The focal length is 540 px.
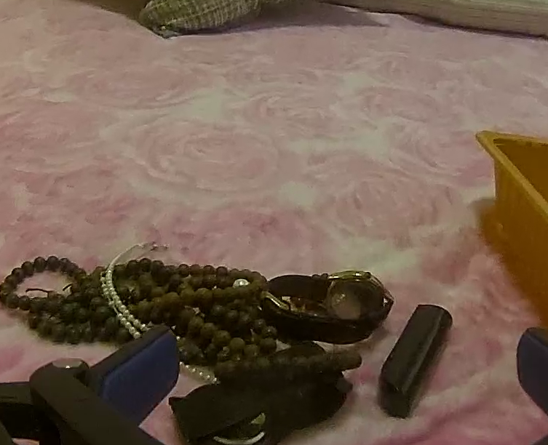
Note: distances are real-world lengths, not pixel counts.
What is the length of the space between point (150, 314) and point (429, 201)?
10.09 inches

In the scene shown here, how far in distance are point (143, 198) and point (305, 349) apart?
0.196 m

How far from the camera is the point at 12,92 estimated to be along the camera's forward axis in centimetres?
49.2

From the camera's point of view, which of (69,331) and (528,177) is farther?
(528,177)

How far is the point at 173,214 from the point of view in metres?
0.371

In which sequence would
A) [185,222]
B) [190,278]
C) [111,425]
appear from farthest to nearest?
1. [185,222]
2. [190,278]
3. [111,425]

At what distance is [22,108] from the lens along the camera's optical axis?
46.7 cm

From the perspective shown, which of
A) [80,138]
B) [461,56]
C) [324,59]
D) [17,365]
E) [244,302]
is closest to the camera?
[17,365]

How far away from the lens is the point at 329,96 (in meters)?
0.582

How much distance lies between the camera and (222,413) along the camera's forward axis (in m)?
0.217

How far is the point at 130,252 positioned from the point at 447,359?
19.6cm

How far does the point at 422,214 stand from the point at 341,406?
0.683ft

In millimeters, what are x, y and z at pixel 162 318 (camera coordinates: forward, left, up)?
(267, 57, -48)

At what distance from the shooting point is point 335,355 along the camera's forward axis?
23.3cm

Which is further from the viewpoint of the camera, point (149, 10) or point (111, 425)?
point (149, 10)

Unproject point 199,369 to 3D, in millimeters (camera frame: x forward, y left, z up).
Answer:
(250, 37, -69)

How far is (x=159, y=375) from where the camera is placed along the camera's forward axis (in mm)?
128

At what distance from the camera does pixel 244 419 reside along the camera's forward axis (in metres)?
0.215

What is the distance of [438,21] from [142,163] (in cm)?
74.6

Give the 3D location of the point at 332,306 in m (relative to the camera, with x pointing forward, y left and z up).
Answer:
(0.291, -0.031, -0.046)

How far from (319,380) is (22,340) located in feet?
0.486

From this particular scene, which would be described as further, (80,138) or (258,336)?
(80,138)

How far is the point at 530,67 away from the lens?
81.9cm
